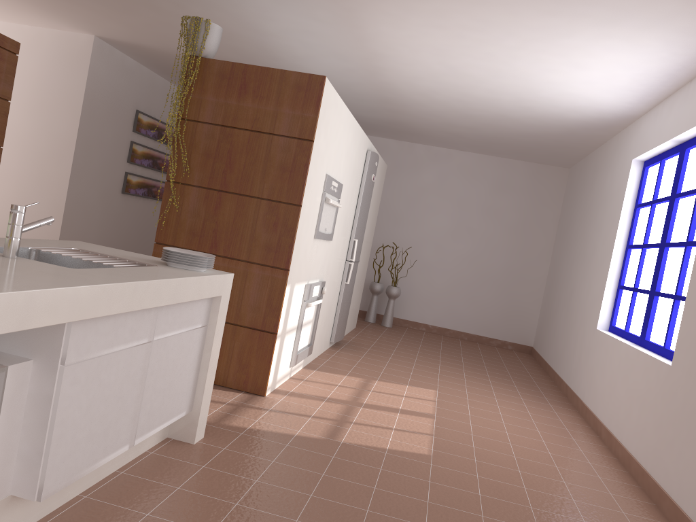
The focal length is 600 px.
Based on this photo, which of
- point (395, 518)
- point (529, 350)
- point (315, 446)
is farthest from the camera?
point (529, 350)

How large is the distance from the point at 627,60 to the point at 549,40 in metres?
0.54

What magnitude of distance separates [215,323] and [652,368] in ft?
8.56

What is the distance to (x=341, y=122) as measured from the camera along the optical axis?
433cm

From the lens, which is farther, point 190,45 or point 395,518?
point 190,45

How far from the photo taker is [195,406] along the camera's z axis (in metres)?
2.77

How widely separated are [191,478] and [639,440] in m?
2.65

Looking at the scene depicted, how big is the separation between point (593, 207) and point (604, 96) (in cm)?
169

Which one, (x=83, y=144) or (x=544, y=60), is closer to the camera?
(x=544, y=60)

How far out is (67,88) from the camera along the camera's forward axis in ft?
19.1

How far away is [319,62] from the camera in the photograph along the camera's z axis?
17.1 feet

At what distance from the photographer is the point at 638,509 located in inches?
120

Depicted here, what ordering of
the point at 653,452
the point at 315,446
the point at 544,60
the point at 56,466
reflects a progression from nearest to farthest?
the point at 56,466
the point at 315,446
the point at 653,452
the point at 544,60

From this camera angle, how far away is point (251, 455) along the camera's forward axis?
2.78 metres

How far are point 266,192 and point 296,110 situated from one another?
53cm

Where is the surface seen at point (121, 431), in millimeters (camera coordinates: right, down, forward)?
(-803, 603, 2135)

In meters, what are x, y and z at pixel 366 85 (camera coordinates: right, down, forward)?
(0.18, -1.65, 5.68)

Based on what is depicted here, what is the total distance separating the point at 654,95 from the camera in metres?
4.37

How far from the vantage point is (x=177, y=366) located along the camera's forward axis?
2507mm

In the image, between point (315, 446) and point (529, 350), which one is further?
point (529, 350)

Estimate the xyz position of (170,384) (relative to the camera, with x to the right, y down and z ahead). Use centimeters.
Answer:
(-73, 51, 248)

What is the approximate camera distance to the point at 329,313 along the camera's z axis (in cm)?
540

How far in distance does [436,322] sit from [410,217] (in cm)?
147
